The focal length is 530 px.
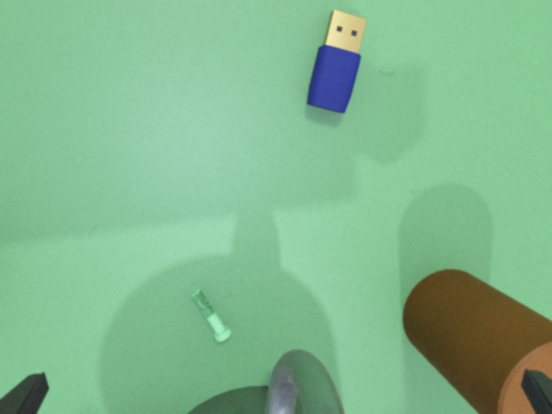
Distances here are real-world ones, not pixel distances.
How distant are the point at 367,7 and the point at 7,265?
152mm

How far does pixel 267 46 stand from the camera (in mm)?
181

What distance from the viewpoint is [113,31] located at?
17.2 cm

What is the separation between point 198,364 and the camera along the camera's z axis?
0.197 m

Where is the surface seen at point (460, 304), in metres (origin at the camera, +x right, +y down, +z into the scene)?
(0.062, 0.033, 0.177)

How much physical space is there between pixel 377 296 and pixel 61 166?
4.87 inches

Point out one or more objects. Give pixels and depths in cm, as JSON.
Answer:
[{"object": "plug", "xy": [336, 63], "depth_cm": 17.6}, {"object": "bolt", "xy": [211, 316], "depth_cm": 18.9}, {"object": "cylinder", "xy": [478, 339], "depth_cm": 15.9}]

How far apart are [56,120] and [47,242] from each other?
42mm

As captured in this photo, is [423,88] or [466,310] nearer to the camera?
[466,310]

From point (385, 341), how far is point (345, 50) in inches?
4.40

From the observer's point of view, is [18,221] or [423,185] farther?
[423,185]

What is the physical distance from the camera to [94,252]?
184 millimetres

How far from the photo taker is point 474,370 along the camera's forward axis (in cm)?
15.5

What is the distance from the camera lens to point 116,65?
0.174 m

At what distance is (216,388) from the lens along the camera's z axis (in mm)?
200

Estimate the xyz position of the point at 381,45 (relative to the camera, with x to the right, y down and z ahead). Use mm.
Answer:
(37, -57, 187)

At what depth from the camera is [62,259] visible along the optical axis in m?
0.182
